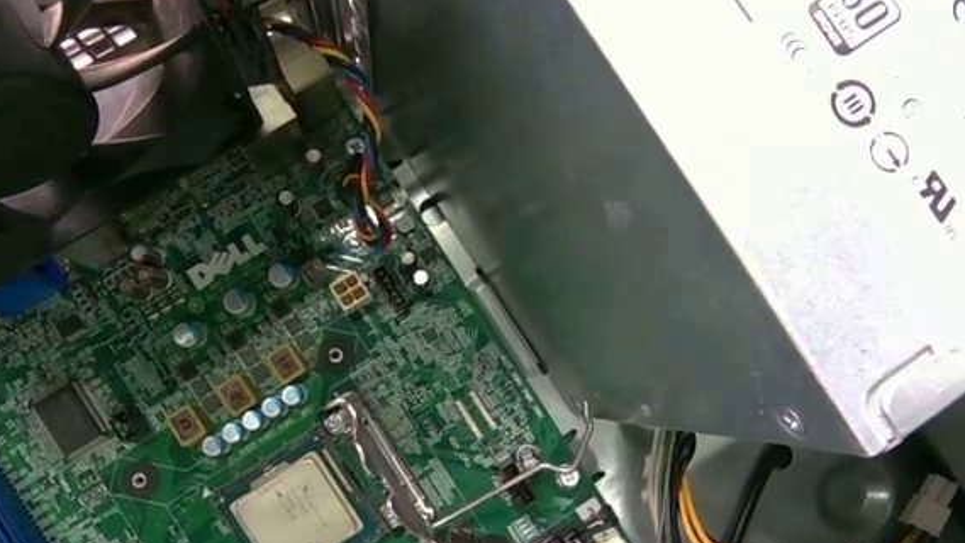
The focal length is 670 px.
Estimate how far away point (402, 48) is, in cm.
17.0
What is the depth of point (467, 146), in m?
0.171
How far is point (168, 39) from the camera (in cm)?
15.2
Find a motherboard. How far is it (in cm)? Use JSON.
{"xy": [143, 487], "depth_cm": 21.8}
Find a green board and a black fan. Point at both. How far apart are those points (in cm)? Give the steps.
Green board: pixel (429, 365), depth ≈ 22.8 cm
Black fan: pixel (27, 145), depth ≈ 12.9 cm
Offset across the image ≈ 8.8 cm
Depth offset = 22.8 - 12.9 = 9.9 cm
Distance = sqrt(offset across the image^2 + depth offset^2) = sqrt(8.8^2 + 9.9^2) = 13.2 cm
